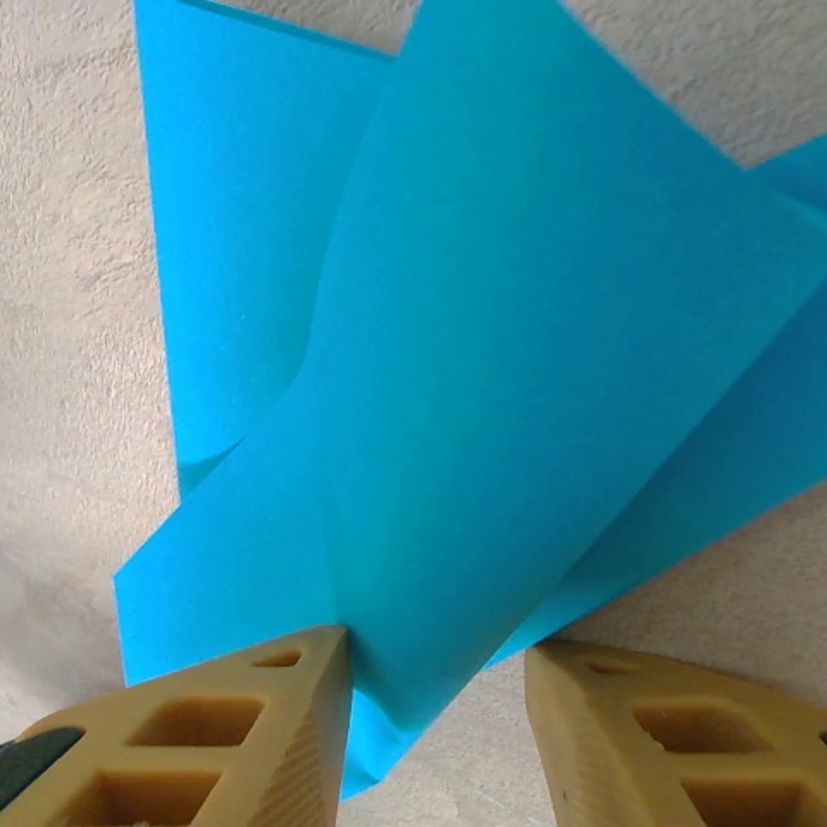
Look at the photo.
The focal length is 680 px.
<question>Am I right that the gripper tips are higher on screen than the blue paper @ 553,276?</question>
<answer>no</answer>
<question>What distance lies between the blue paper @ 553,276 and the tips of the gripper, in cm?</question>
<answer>6.0</answer>
